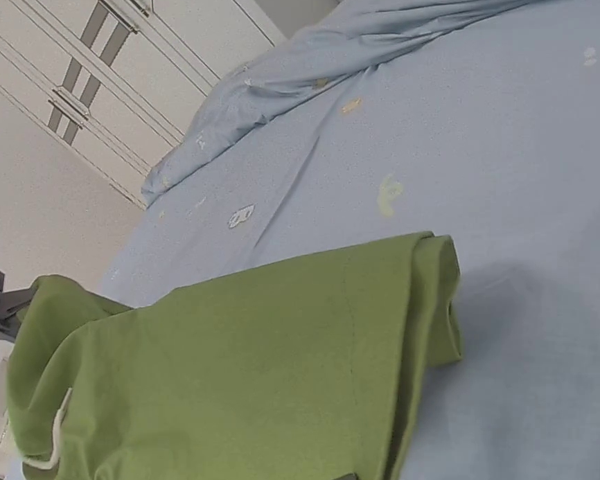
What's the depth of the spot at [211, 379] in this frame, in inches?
That's 5.8 in.
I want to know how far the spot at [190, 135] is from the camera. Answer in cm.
I'd estimate 100.6 cm.
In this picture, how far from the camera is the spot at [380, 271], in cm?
Its depth is about 11.4 cm.
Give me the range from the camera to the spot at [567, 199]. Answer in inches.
Depth: 5.8 in.
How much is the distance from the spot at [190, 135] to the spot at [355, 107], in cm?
About 70.0 cm.
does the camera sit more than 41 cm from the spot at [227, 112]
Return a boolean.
True
